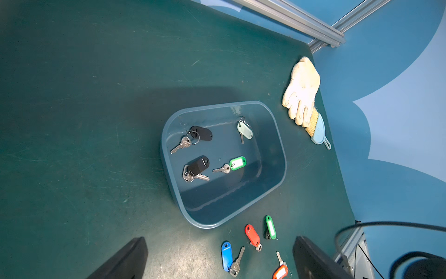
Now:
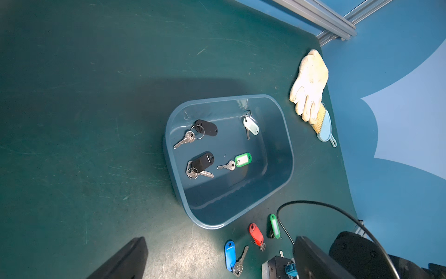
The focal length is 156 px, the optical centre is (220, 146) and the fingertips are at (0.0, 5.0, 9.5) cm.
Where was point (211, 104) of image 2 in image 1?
[205, 111]
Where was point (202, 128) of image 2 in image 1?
[197, 133]
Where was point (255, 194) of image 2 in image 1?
[250, 196]
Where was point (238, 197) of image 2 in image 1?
[233, 199]
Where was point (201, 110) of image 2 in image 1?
[196, 116]
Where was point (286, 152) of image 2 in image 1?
[279, 155]
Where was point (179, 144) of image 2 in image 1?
[176, 149]
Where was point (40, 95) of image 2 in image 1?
[47, 107]
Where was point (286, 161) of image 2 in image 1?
[279, 164]
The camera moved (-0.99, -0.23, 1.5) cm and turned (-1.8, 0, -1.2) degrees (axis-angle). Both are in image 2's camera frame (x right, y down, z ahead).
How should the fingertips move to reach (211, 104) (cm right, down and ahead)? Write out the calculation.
Same point in image 1: (205, 111)
Lens distortion: small
Corrected for the turn = (205, 111) rotated by (1.8, 0, 1.2) degrees = (206, 106)
Parallax in x = 206 - 211 = -5 px, too small to triangulate
Estimated depth ~ 23.6 cm
Right of the camera ~ -1.4 cm
Down from the camera ~ -6.0 cm
Offset = (right, down, depth) - fingertips = (-1.4, -6.0, 23.6) - (0.0, 5.0, 9.5) = (-1.4, -11.0, 14.1) cm
Is that point where the fingertips would close? no
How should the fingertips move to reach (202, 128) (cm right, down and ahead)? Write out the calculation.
Same point in image 1: (197, 133)
Lens distortion: small
Corrected for the turn = (197, 133) rotated by (1.8, 0, 1.2) degrees = (197, 128)
Parallax in x = 197 - 202 = -5 px, too small to triangulate
Estimated depth ~ 27.7 cm
Right of the camera = (x - centre x) * depth / focal length = (202 - 220) * 27.7 / 156 = -3.2 cm
Down from the camera = (y - centre y) * depth / focal length = (128 - 146) * 27.7 / 156 = -3.2 cm
Offset = (right, down, depth) - fingertips = (-3.2, -3.2, 27.7) - (0.0, 5.0, 9.5) = (-3.2, -8.2, 18.2) cm
Is that point where the fingertips would close? no
